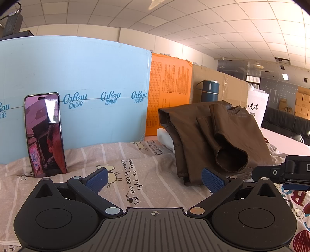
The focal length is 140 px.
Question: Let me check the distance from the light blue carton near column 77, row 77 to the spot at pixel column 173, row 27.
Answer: around 3.97m

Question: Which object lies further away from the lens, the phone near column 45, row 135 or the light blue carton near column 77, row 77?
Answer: the light blue carton

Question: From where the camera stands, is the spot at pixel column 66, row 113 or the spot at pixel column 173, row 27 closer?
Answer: the spot at pixel column 66, row 113

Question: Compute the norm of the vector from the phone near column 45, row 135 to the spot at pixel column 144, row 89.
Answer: around 0.28m

